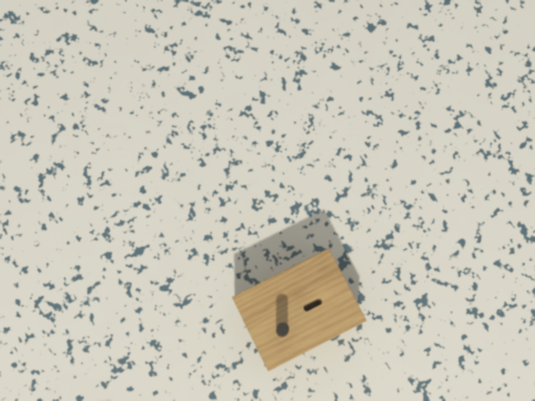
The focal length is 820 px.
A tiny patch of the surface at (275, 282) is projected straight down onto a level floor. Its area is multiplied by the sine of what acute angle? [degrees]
90°

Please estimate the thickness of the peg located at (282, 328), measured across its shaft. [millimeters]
7 millimeters

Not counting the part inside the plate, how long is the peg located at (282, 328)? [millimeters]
26 millimeters

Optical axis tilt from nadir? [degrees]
12°

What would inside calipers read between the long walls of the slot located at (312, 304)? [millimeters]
4 millimeters

